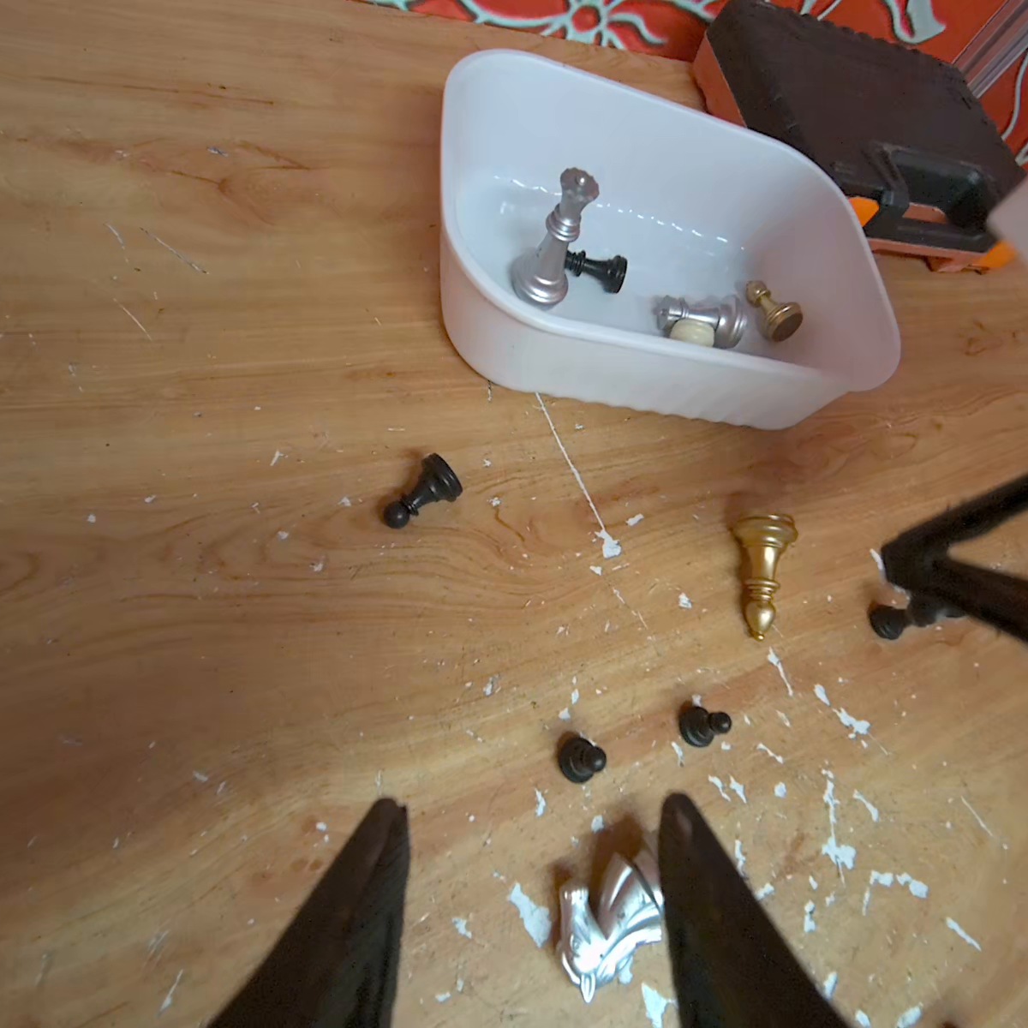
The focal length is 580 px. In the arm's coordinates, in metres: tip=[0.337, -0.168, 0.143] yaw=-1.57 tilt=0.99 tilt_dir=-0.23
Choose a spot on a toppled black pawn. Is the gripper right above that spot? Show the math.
Toppled black pawn: at (438, 483)
Going straight down, the gripper lands at: (413, 821)
Error right in the picture ≈ -0.003 m
Error up in the picture ≈ 0.116 m
Picture right, in the arm's axes = (cos(yaw), sin(yaw)) = (cos(-1.57), sin(-1.57)) = (0.001, -1.000)
Picture up, in the arm's axes = (-sin(yaw), cos(yaw)) = (1.000, 0.001)
Move = error right × picture right + error up × picture up = -0.003 × (0.001, -1.000) + 0.116 × (1.000, 0.001) = (0.116, 0.003) m
Target = tip + move = (0.337, -0.168) + (0.116, 0.003) = (0.453, -0.165) m
Distance to move = √(0.116² + 0.003²) = 0.116 m
Lined up (within 0.02 m)? 0.116 ≥ 0.02, so no
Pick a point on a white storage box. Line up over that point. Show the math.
White storage box: at (718, 212)
Going straight down, the gripper lands at: (413, 821)
Error right in the picture ≈ 0.158 m
Error up in the picture ≈ 0.321 m
Picture right, in the arm's axes = (cos(yaw), sin(yaw)) = (cos(-1.57), sin(-1.57)) = (0.001, -1.000)
Picture up, in the arm's axes = (-sin(yaw), cos(yaw)) = (1.000, 0.001)
Move = error right × picture right + error up × picture up = 0.158 × (0.001, -1.000) + 0.321 × (1.000, 0.001) = (0.321, -0.158) m
Target = tip + move = (0.337, -0.168) + (0.321, -0.158) = (0.658, -0.326) m
Distance to move = √(0.321² + (-0.158)²) = 0.358 m
Lined up to begin with (within 0.02 m)? 0.358 ≥ 0.02, so no
